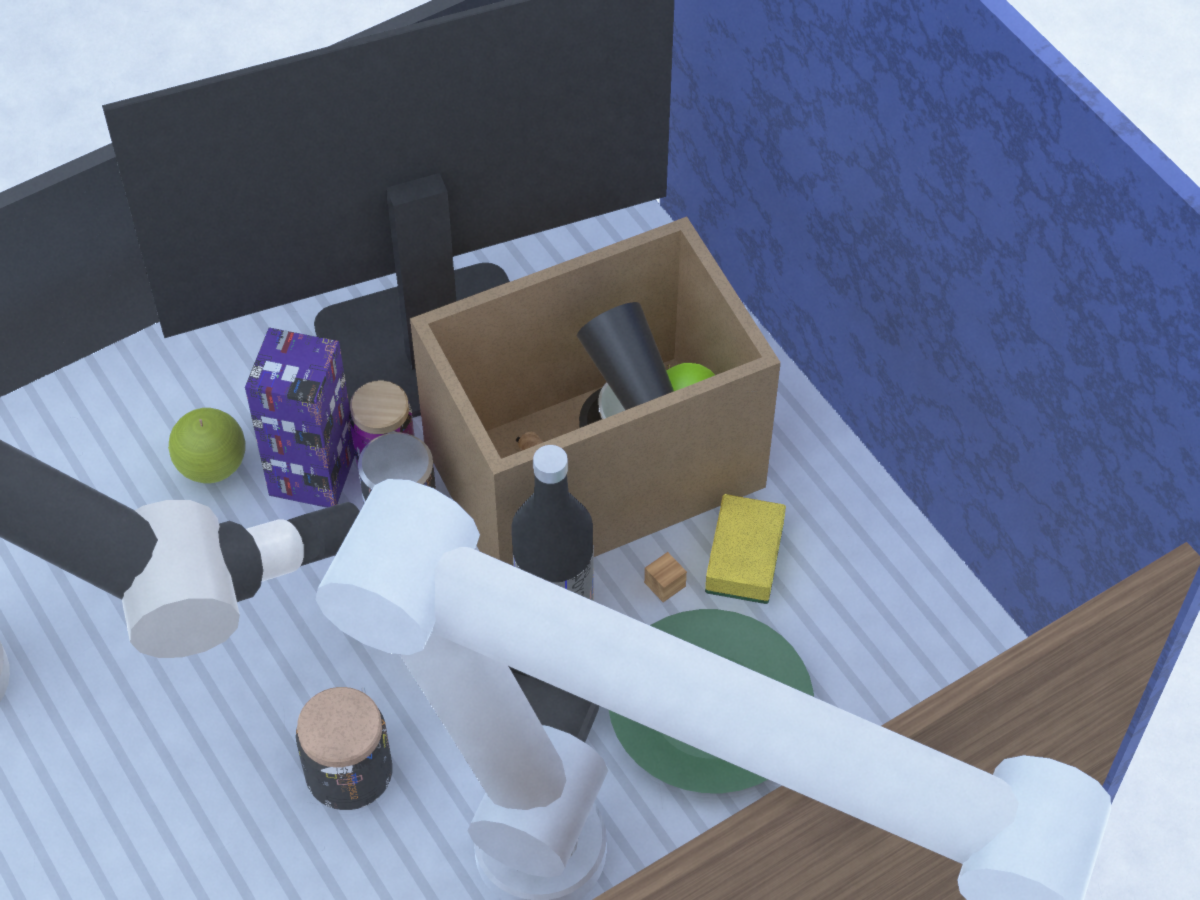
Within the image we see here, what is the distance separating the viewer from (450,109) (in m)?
2.116

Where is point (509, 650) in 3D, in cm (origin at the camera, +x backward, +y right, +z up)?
(-170.5, -6.9, -15.4)

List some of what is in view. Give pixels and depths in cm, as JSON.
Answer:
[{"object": "sponge", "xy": [745, 549], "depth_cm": 222.7}, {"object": "cup", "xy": [626, 354], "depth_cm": 216.8}]

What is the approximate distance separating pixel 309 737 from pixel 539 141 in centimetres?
62.6

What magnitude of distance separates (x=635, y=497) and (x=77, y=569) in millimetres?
573

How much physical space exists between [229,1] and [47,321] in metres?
1.633

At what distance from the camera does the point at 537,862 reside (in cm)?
196.9

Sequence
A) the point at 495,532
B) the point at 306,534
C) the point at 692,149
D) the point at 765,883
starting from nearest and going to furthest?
1. the point at 765,883
2. the point at 306,534
3. the point at 495,532
4. the point at 692,149

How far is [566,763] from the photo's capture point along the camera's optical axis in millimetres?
1964

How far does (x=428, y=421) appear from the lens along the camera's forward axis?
2.266m

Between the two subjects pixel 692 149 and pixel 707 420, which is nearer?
pixel 707 420

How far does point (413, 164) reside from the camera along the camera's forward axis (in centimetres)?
215.9

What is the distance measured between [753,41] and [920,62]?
32.3 centimetres

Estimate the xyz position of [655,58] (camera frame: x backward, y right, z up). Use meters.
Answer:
(-2.161, 0.054, 0.380)

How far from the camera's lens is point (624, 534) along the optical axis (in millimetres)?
2254

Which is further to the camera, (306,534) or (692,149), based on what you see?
(692,149)

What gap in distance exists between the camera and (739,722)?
1.693m

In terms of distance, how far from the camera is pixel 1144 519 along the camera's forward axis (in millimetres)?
2145
